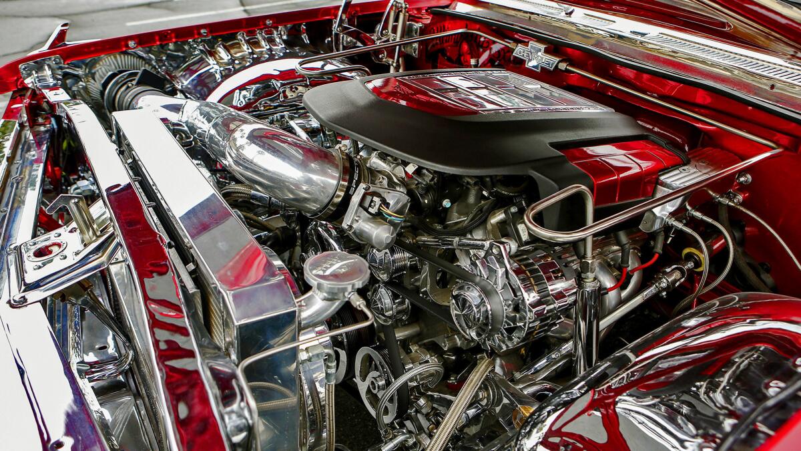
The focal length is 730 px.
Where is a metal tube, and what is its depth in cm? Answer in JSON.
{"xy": [639, 206], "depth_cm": 96.7}
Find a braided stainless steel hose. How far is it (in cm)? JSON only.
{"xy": [705, 260], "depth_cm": 112.0}
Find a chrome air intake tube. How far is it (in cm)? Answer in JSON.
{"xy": [265, 155], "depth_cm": 113.7}
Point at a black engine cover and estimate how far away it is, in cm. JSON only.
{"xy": [472, 124], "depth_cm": 107.7}
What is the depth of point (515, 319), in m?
1.04
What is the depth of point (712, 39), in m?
1.26
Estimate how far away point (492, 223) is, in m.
1.11
